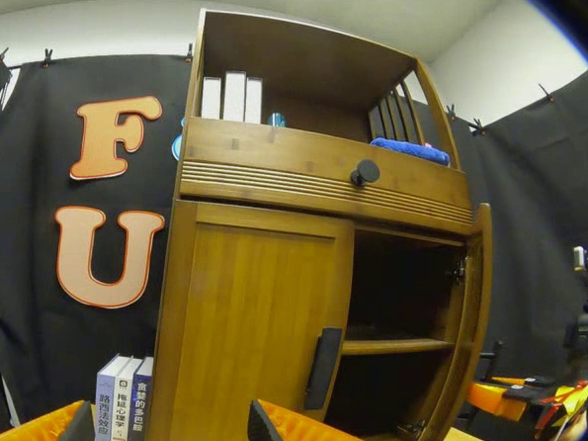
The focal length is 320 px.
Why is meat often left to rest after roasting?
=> Resting helps the meat keep more of its juices when it is cut.
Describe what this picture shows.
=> A tall brown wooden cabinet with one door open stands in front of black curtains, with large letters hanging to its left and some books beside it.
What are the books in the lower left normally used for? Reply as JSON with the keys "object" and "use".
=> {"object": "books", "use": "reading"}
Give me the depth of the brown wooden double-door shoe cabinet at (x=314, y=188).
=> Around 502 millimeters
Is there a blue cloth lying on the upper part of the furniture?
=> Yes, there is.
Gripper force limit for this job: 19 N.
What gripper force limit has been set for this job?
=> 19 N
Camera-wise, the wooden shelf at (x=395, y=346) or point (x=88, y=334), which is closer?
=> The wooden shelf at (x=395, y=346)
